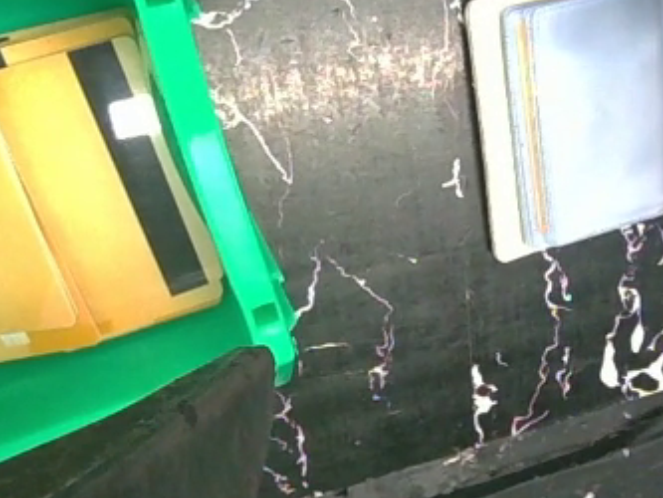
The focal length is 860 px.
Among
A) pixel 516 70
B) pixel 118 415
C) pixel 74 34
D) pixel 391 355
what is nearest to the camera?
pixel 118 415

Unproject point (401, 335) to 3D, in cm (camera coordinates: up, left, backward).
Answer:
(-3.5, -3.0, -35.3)

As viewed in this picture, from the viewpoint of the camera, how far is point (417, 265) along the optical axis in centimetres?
34.1

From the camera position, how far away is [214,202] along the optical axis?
0.749ft

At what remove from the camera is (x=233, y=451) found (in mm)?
134

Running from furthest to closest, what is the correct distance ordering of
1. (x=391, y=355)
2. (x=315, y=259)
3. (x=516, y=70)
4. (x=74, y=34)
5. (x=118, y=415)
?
1. (x=391, y=355)
2. (x=315, y=259)
3. (x=516, y=70)
4. (x=74, y=34)
5. (x=118, y=415)

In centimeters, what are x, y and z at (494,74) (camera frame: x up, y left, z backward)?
(6.3, -6.0, -30.8)

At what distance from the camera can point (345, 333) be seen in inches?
13.63

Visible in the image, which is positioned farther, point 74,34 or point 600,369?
point 600,369

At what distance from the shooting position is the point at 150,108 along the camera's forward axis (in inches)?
11.00

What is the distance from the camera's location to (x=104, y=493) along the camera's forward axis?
3.73 inches

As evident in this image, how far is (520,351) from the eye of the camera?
1.214 ft

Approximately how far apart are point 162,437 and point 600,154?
0.828 ft

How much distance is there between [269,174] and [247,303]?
81 millimetres

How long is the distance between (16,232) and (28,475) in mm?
199

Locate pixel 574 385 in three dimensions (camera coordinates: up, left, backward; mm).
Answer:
(-63, -112, -385)

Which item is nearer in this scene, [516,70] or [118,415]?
[118,415]

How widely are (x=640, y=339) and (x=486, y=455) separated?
0.089m

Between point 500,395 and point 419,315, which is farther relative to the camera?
point 500,395

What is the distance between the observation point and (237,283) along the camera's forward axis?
0.238 meters

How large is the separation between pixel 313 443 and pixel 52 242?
0.448 ft

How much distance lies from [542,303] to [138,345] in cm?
16.4

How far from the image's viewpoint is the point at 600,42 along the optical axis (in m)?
0.305
